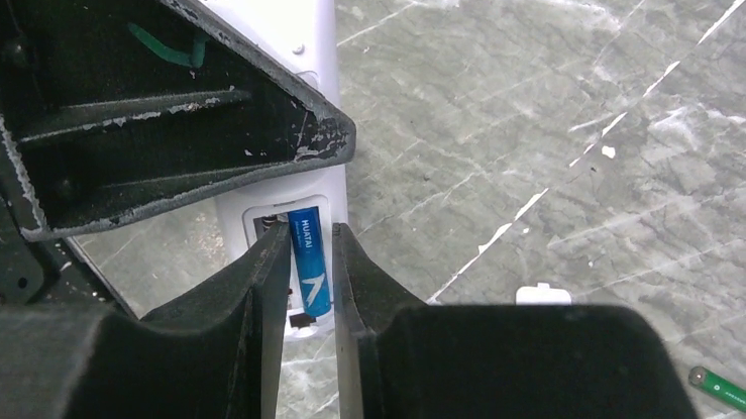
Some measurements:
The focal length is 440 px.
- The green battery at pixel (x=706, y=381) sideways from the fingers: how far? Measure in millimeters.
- 189 millimeters to the right.
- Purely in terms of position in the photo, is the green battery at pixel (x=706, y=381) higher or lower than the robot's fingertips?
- The green battery at pixel (x=706, y=381) is lower in the photo.
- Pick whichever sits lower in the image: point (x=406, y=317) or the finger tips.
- Point (x=406, y=317) is lower in the image.
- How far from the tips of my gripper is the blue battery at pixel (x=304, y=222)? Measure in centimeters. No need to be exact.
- 1 centimeter, roughly.
